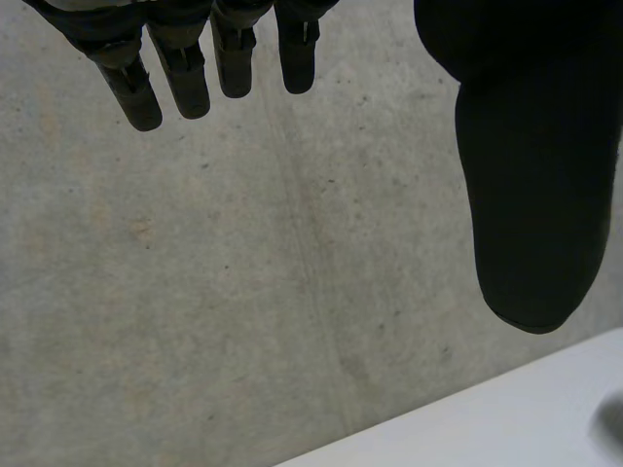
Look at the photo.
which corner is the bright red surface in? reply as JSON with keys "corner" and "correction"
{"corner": "bottom right", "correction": "the surface there is white, not red"}

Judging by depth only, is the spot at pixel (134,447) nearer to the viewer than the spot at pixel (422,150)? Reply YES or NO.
YES.

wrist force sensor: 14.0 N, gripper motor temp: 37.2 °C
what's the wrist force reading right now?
14.0 N

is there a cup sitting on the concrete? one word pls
No

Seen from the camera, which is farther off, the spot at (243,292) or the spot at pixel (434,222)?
The spot at pixel (434,222).

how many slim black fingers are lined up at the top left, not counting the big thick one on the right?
Four

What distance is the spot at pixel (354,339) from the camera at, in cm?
About 65.2 cm.

